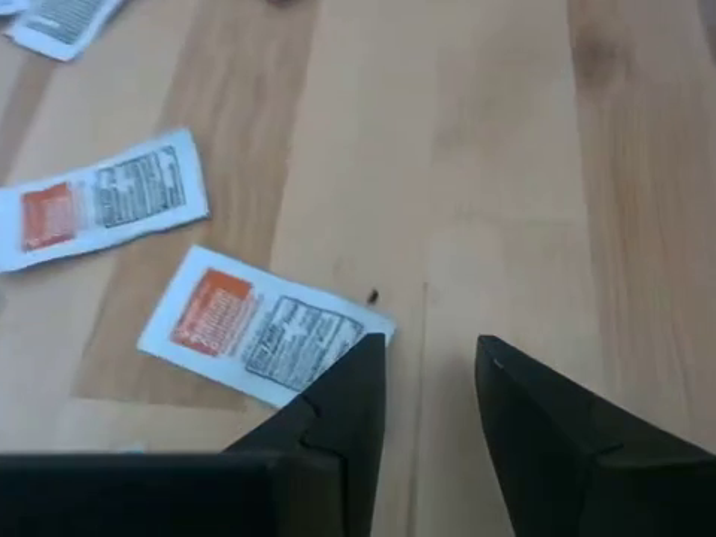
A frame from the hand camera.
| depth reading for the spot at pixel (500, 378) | 8.6 cm. |
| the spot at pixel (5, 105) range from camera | 16.8 cm. |
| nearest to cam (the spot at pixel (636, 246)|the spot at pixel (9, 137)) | The spot at pixel (636, 246). |
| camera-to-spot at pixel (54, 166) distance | 15.5 cm. |
